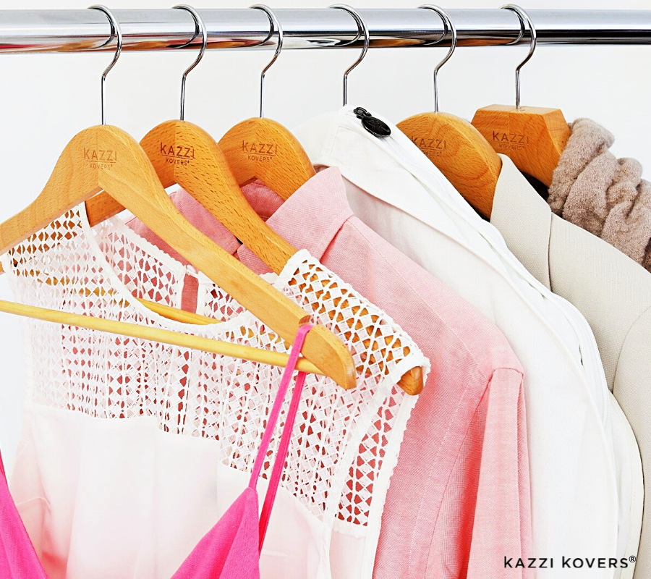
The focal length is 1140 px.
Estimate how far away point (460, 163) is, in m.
0.863
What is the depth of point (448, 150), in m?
0.870
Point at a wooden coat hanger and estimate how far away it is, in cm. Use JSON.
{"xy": [224, 189], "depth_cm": 78.0}
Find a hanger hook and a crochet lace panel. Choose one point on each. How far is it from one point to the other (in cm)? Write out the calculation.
Hanger hook: at (117, 51), depth: about 76.3 cm
Crochet lace panel: at (213, 379), depth: about 82.8 cm
Difference across the image: about 23.1 cm
Depth difference = 82.8 - 76.3 = 6.5 cm
Total distance = sqrt(difference across the image^2 + depth difference^2) = sqrt(23.1^2 + 6.5^2) = 24.0 cm
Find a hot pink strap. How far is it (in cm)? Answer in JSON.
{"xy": [286, 430], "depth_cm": 71.9}
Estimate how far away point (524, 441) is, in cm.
71.2
